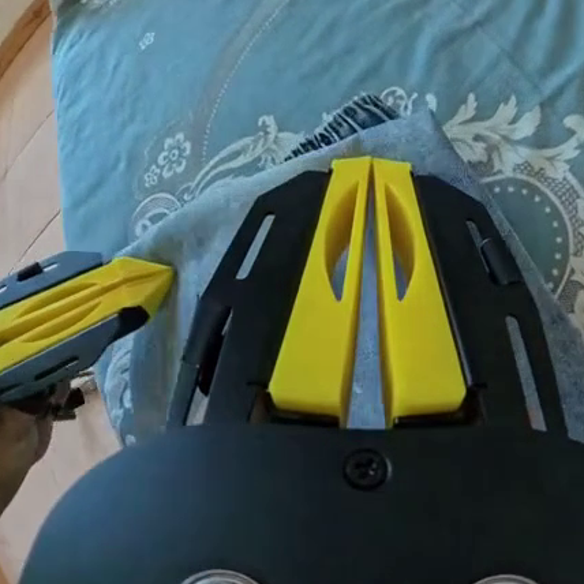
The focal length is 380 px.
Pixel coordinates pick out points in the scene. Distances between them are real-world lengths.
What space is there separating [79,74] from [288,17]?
1.157 feet

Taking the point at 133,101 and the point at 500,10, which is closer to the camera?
the point at 500,10

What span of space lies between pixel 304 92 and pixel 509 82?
165 mm

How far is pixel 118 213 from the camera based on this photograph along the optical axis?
38.1 cm

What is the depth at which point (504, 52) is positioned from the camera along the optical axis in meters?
0.206

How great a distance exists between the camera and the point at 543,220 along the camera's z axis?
0.200 m

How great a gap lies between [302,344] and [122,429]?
0.349 metres

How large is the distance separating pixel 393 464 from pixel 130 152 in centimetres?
41.5

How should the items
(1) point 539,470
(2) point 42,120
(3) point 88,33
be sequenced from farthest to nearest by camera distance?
(2) point 42,120
(3) point 88,33
(1) point 539,470

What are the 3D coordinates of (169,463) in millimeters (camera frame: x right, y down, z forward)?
(-19, 27, 57)

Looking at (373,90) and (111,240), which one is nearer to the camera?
(373,90)

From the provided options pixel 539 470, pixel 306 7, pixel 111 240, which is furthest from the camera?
pixel 111 240

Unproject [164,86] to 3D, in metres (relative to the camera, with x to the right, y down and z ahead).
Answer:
(-0.148, -0.210, 0.368)

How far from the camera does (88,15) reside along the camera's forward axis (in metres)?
0.472

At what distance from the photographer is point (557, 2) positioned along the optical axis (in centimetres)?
18.1

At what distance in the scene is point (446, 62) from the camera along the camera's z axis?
227 millimetres

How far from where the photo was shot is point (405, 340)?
73mm

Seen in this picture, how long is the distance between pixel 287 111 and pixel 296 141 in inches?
1.24

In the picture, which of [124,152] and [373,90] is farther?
[124,152]

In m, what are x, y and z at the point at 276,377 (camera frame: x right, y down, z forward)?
(-0.003, 0.016, 0.071)

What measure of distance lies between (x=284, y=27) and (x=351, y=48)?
0.081m

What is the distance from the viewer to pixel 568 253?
19.3 centimetres

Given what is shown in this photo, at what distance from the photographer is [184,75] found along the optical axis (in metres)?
0.354
